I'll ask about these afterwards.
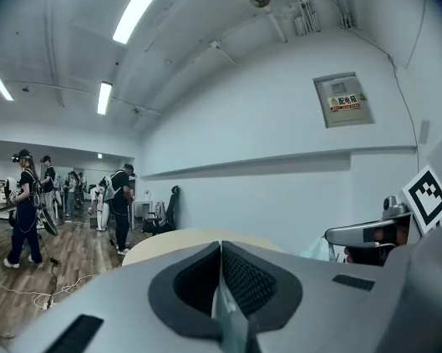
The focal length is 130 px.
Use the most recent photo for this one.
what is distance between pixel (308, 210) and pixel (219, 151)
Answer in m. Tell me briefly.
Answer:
It comes to 1.20 meters.
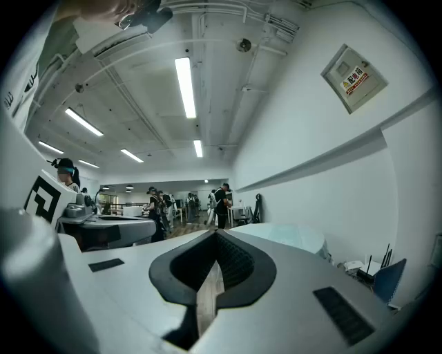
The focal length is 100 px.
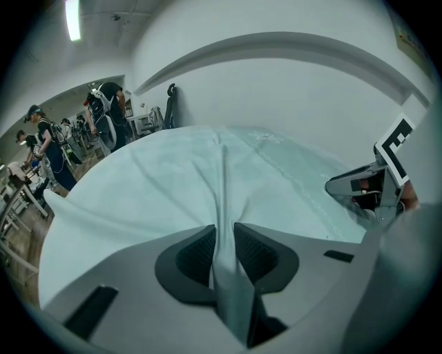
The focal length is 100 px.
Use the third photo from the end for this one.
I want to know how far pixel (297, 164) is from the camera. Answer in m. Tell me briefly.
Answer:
Roughly 1.15 meters from the viewpoint.
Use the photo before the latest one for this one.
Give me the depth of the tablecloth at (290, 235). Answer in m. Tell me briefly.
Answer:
0.77 meters, roughly.
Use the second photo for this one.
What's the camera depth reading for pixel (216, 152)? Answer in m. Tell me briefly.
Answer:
The depth is 4.56 meters.
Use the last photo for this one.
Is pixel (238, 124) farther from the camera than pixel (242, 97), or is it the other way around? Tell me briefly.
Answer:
The farther one is pixel (238, 124).
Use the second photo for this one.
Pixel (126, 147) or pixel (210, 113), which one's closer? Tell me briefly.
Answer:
Pixel (210, 113), it seems.
